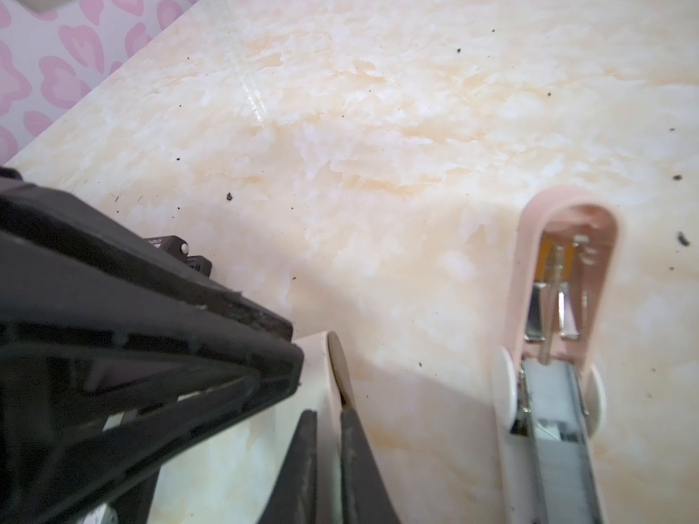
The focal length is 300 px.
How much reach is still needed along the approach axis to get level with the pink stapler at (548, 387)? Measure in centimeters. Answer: 0.8
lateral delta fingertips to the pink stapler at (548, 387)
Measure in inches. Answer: right: 3.0
